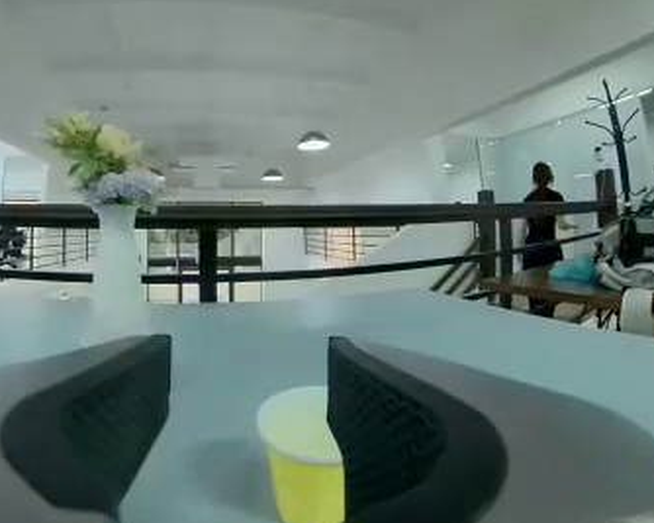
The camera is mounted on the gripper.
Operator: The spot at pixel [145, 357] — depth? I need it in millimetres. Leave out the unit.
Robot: 80
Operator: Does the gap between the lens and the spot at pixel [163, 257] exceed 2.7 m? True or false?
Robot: True
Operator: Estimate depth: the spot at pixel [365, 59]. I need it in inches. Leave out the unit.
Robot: 161
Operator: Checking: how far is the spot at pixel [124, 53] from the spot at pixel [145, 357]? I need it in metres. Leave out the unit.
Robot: 4.84
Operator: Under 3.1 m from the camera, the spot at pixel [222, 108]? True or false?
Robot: False
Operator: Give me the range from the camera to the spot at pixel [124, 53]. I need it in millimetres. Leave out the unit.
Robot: 2840
